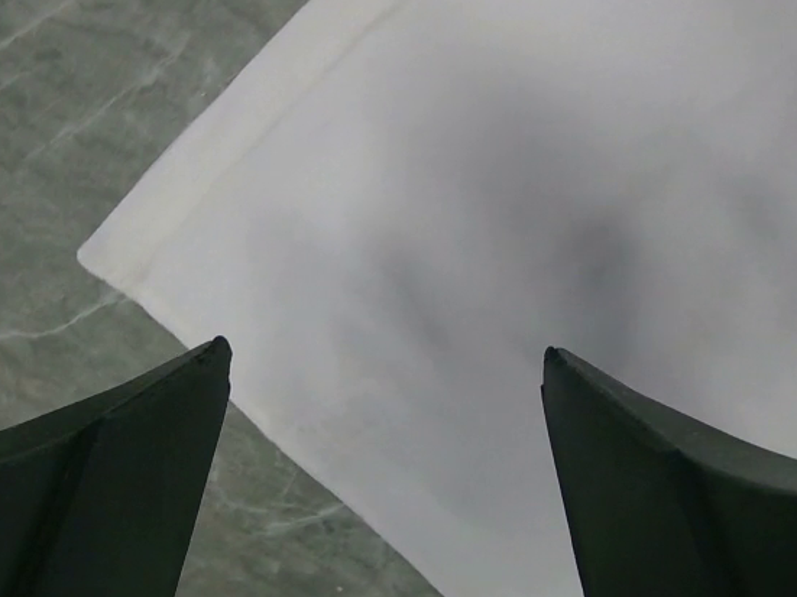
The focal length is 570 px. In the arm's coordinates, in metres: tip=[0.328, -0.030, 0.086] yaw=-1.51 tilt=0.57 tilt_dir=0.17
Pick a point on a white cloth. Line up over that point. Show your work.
White cloth: pixel (504, 149)
Where the gripper would land: (408, 273)
Offset right in the image ≈ 0.034 m
Offset up in the image ≈ 0.048 m
Image right, in the arm's axes = (cos(yaw), sin(yaw)) = (cos(-1.51), sin(-1.51)) = (0.061, -0.998)
Image up, in the arm's axes = (-sin(yaw), cos(yaw)) = (0.998, 0.061)
Move = offset right × image right + offset up × image up = 0.034 × (0.061, -0.998) + 0.048 × (0.998, 0.061) = (0.050, -0.031) m
New position = tip + move = (0.328, -0.030) + (0.050, -0.031) = (0.378, -0.061) m
Length of the move = √(0.050² + (-0.031)²) = 0.059 m
Lined up already (within 0.02 m)? 0.059 ≥ 0.02, so no
